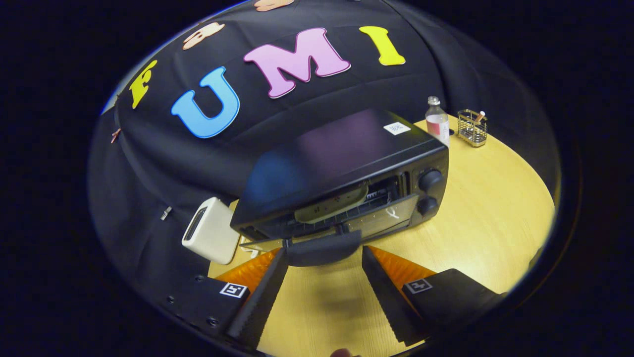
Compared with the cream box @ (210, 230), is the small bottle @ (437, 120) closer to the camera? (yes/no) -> yes
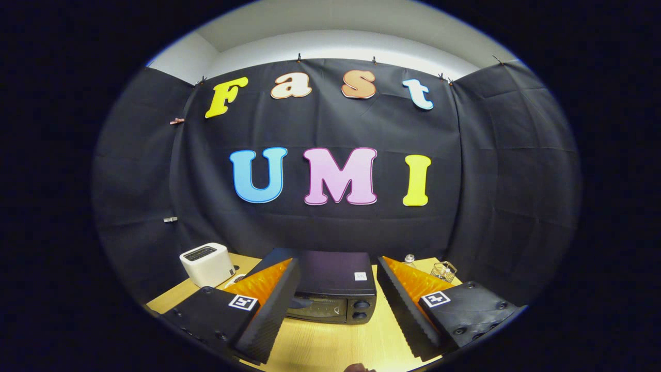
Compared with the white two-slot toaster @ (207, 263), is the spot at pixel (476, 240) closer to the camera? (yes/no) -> no
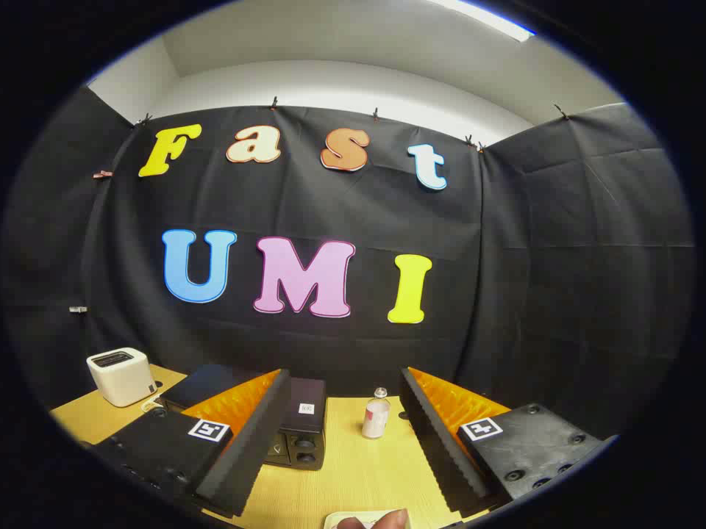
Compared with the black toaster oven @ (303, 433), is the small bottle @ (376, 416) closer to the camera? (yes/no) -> no
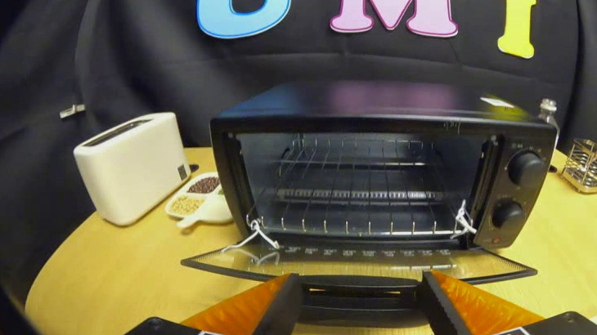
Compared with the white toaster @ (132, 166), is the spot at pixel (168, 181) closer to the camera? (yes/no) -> no
